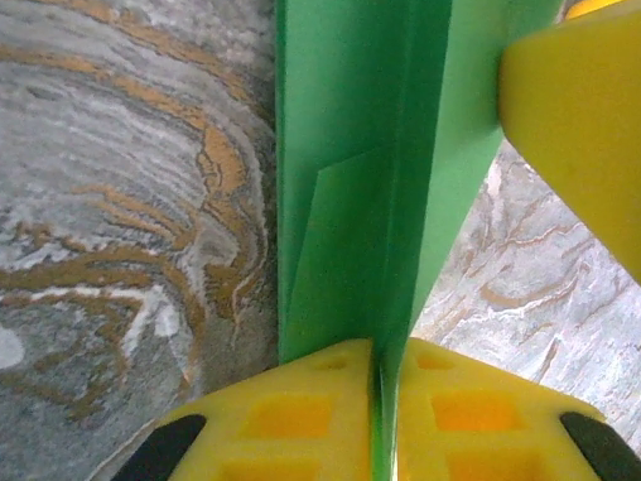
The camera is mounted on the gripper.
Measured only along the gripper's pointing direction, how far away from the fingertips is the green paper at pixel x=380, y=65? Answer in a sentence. In the gripper's forward direction, the gap from the tips to the green paper at pixel x=380, y=65 measures 0.011m.
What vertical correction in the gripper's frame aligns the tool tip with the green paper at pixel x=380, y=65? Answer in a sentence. The up/down move of the end effector in its own frame that lines it up with the green paper at pixel x=380, y=65 is 0.054m up.
